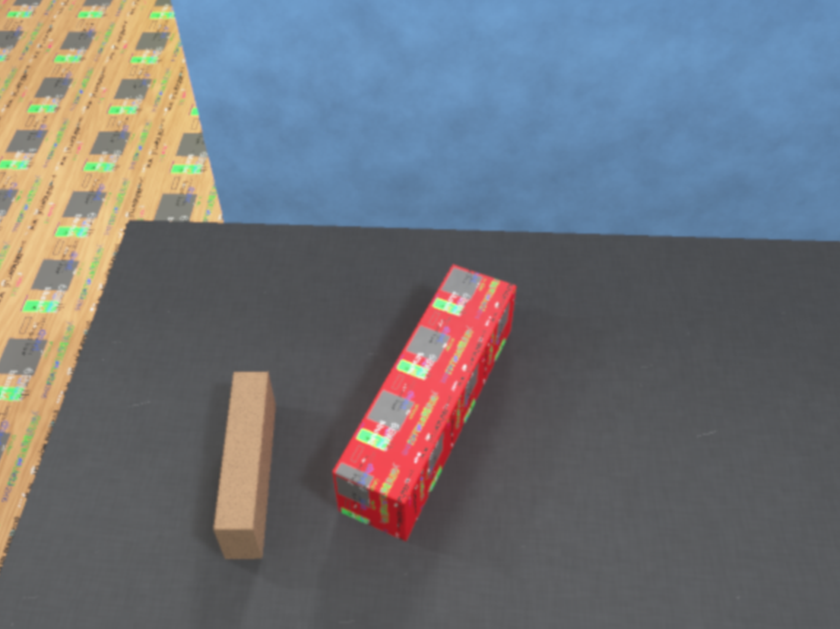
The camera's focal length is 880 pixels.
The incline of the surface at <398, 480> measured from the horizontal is 0 degrees.
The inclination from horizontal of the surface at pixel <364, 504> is 90 degrees.
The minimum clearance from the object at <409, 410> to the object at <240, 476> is 5.6 cm.
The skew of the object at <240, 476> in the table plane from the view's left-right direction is 88 degrees.
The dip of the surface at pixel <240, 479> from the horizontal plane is 0 degrees.
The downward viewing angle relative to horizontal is 52 degrees.
